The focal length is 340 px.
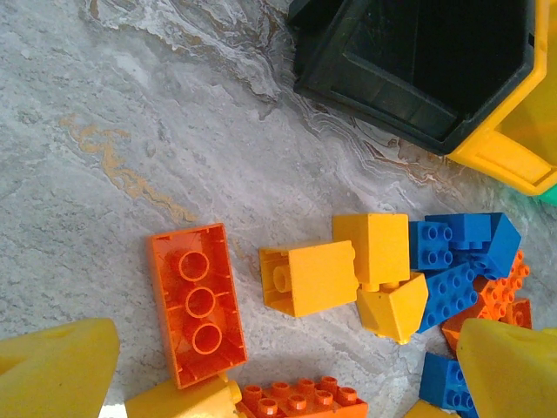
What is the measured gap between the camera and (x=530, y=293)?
1.068 ft

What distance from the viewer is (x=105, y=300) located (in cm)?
14.7

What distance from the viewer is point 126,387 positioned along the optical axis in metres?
0.148

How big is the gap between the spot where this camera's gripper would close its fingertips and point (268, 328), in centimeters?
9.7

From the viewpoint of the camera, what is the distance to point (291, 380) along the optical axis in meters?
0.190

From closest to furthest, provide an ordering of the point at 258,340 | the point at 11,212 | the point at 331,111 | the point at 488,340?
the point at 488,340 → the point at 11,212 → the point at 258,340 → the point at 331,111

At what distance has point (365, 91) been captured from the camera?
0.181 meters

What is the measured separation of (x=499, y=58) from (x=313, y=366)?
0.689 ft

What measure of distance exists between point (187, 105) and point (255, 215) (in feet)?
0.216

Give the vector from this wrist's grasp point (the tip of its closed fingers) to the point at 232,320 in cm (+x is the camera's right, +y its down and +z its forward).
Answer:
(-2.4, 1.5, 6.1)

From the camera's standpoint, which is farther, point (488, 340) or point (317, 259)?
point (317, 259)

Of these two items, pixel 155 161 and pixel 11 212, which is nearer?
pixel 11 212

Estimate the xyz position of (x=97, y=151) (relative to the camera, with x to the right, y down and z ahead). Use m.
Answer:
(-0.081, -0.025, 0.148)

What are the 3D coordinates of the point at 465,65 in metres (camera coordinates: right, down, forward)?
(0.117, -0.092, 0.217)

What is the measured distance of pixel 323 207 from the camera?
0.208m

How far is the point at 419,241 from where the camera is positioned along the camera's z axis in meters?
0.222

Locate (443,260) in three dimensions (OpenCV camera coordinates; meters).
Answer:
(0.106, 0.034, 0.225)

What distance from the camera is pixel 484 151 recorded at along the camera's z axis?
230mm

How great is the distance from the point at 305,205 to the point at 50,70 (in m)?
0.138

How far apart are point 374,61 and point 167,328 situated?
8.29 inches

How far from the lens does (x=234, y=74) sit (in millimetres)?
184

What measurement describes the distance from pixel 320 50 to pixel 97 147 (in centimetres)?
11.0

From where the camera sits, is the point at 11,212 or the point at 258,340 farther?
the point at 258,340

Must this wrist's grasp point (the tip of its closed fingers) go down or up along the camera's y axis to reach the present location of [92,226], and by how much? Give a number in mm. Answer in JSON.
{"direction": "up", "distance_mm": 28}

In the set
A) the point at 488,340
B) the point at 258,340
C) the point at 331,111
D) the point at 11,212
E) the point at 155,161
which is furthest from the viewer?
the point at 331,111

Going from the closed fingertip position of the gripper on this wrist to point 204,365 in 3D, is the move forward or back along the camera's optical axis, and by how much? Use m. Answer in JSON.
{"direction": "forward", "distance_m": 0.057}

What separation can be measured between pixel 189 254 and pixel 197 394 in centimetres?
5.7
